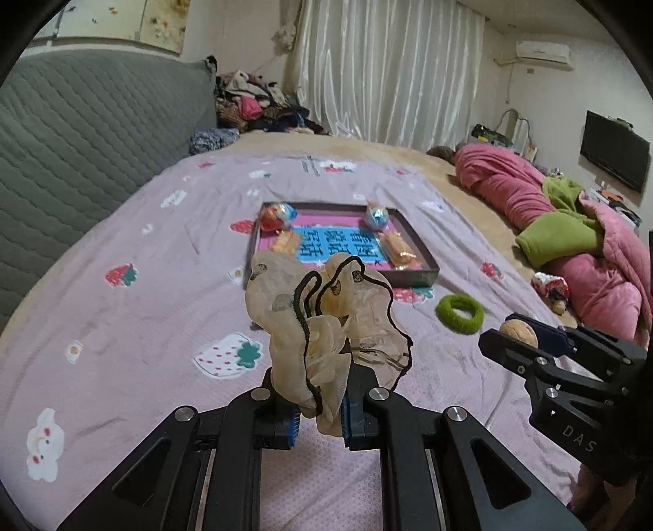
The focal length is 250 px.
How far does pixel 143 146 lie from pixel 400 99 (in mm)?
2565

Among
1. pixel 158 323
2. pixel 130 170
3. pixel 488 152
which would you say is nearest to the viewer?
pixel 158 323

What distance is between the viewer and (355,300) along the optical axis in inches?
4.82

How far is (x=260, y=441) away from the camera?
6.5 centimetres

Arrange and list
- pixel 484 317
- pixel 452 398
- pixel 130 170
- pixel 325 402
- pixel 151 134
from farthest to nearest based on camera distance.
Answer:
pixel 151 134
pixel 130 170
pixel 484 317
pixel 452 398
pixel 325 402

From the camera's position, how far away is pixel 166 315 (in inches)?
11.13

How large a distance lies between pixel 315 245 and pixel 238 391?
294 mm

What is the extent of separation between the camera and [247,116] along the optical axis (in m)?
1.423

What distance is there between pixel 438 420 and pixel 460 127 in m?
3.472

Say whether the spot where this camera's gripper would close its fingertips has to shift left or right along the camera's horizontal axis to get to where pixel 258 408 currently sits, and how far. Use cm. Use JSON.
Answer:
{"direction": "left", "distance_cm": 2.0}

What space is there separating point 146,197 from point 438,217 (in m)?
0.785

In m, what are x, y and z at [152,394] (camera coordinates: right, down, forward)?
(-0.177, 0.119, 0.199)

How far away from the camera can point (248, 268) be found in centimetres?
38.0

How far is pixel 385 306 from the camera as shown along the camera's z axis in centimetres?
13.0

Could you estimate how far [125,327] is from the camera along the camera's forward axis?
0.833 feet

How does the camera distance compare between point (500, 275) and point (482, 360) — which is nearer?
point (482, 360)

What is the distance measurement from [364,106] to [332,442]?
109.16 inches

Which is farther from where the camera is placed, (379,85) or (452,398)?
(379,85)

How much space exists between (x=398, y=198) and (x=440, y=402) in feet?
1.814

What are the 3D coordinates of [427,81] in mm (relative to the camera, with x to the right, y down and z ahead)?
(1174, -2217, 1990)

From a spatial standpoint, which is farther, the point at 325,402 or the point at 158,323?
the point at 158,323

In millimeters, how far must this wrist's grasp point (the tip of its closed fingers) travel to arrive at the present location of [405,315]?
236

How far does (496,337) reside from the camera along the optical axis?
127mm

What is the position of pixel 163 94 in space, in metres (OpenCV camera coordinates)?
(-0.687, -0.800, 0.695)

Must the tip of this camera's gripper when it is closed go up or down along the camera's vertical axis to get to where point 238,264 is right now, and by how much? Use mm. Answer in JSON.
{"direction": "up", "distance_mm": 59}

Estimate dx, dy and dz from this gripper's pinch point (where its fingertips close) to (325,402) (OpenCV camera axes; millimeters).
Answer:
(1, 8, -50)

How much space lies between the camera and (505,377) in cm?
25.2
